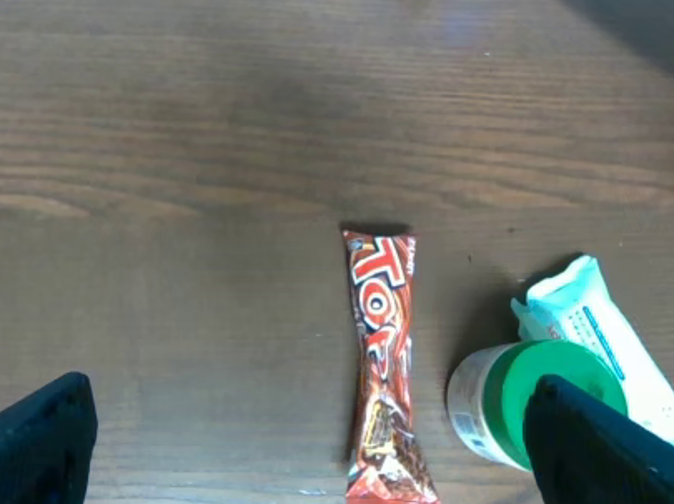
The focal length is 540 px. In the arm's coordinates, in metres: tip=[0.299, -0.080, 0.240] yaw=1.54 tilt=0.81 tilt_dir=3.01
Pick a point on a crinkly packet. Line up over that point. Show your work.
Crinkly packet: at (390, 481)
Spot straight below the gripper: (258, 406)
Offset right in the image ≈ 0.071 m
Offset up in the image ≈ -0.038 m
Image right, in the arm's axes = (cos(yaw), sin(yaw)) = (cos(1.54), sin(1.54)) = (0.031, 1.000)
Image up, in the arm's axes = (-sin(yaw), cos(yaw)) = (-1.000, 0.031)
Move = offset right × image right + offset up × image up = 0.071 × (0.031, 1.000) + (-0.038) × (-1.000, 0.031) = (0.040, 0.070) m
New position = tip + move = (0.299, -0.080) + (0.040, 0.070) = (0.339, -0.010) m
Length of the move = √(0.040² + 0.070²) = 0.081 m
Already lined up (within 0.02 m)? 0.081 ≥ 0.02, so no
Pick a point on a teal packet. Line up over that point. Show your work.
Teal packet: at (566, 311)
Spot straight below the gripper: (258, 406)
Offset right in the image ≈ 0.187 m
Offset up in the image ≈ 0.057 m
Image right, in the arm's axes = (cos(yaw), sin(yaw)) = (cos(1.54), sin(1.54)) = (0.031, 1.000)
Image up, in the arm's axes = (-sin(yaw), cos(yaw)) = (-1.000, 0.031)
Move = offset right × image right + offset up × image up = 0.187 × (0.031, 1.000) + 0.057 × (-1.000, 0.031) = (-0.051, 0.189) m
New position = tip + move = (0.299, -0.080) + (-0.051, 0.189) = (0.248, 0.109) m
Length of the move = √((-0.051)² + 0.189²) = 0.196 m
Already lined up (within 0.02 m)? 0.196 ≥ 0.02, so no
